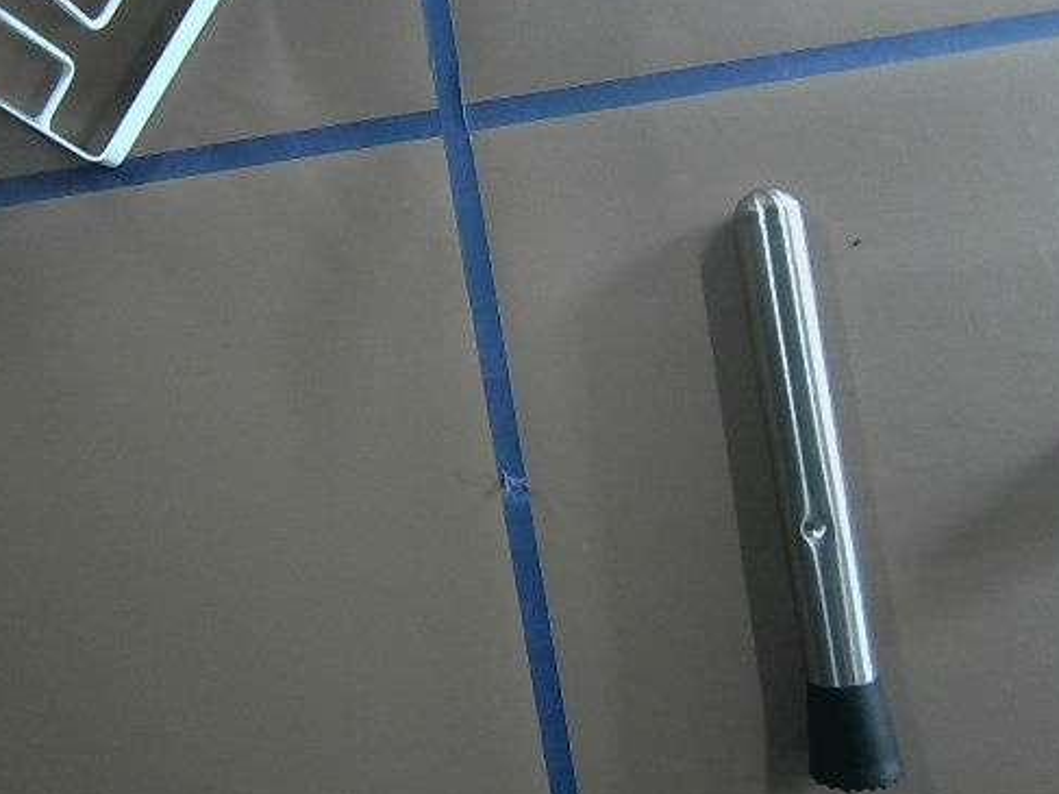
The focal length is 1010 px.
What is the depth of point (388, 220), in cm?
36.3
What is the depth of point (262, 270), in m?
0.36
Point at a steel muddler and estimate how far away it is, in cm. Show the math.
Pixel: (814, 510)
Opposite edges: (754, 192), (859, 790)
Span in pixels = sqrt((859 - 754)^2 + (790 - 192)^2) = 607 px
True span: about 20.8 cm
Depth = focal length * true span / span in pixels = 1010 * 20.8 / 607 = 34.6 cm
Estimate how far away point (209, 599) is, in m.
0.36
